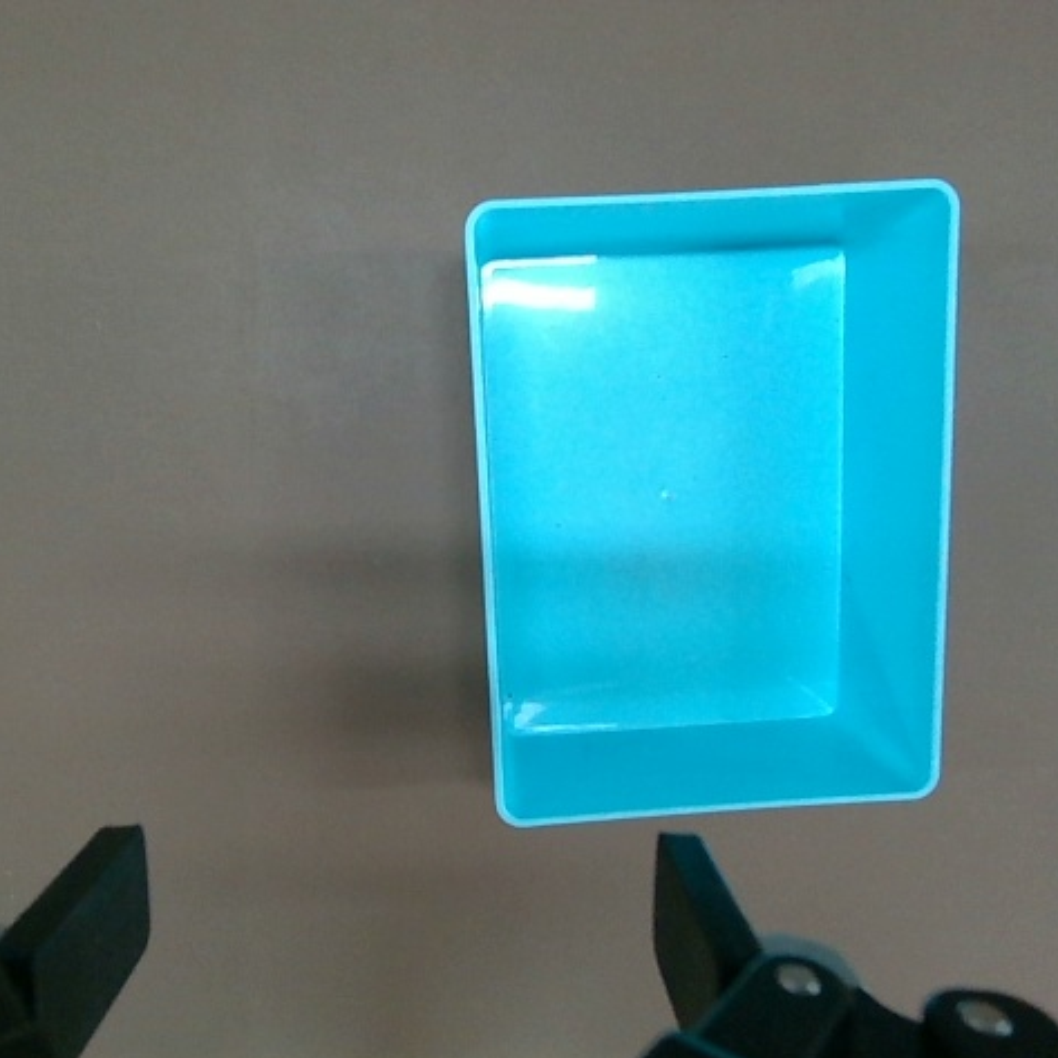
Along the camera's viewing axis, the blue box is 493 millimetres out.
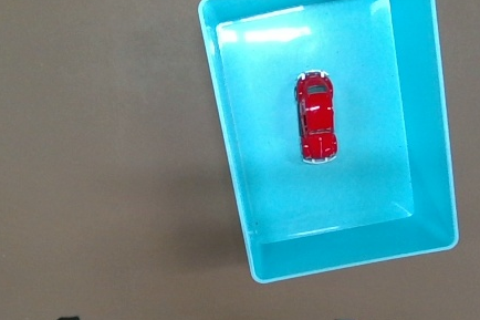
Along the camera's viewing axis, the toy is 519 millimetres out.
